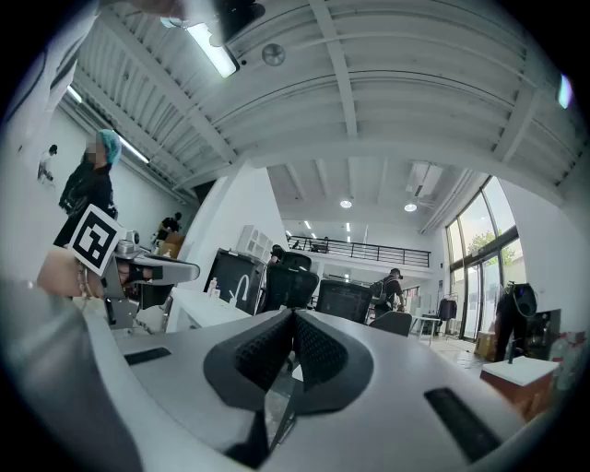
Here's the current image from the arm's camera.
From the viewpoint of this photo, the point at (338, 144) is 1.32 m away.
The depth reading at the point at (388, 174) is 4.51 m.
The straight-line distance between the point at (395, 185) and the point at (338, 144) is 5.21 m.
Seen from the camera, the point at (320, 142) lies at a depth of 1.41 m.
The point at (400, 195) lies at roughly 5.14 m from the camera.
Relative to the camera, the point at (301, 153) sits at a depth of 1.56 m.
